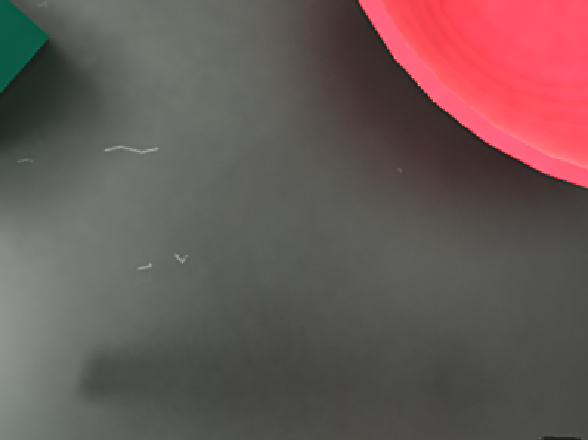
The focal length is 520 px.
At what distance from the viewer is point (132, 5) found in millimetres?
129

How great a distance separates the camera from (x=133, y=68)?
0.129 metres

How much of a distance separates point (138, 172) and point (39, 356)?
5.2cm

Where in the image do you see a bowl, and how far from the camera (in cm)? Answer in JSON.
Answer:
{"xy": [554, 3], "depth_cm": 13.1}

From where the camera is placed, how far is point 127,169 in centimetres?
12.9

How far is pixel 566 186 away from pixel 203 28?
9.9 cm

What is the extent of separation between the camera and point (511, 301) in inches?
5.25

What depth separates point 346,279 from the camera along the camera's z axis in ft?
0.430

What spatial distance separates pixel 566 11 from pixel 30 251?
5.70 inches

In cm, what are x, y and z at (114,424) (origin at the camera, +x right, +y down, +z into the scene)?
(-4.5, 5.1, 12.8)

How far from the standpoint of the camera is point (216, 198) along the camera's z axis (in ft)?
0.425

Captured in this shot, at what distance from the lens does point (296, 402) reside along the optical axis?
0.427ft

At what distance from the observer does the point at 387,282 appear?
132 mm

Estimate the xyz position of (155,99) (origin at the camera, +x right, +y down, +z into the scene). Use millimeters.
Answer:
(-35, -31, 129)
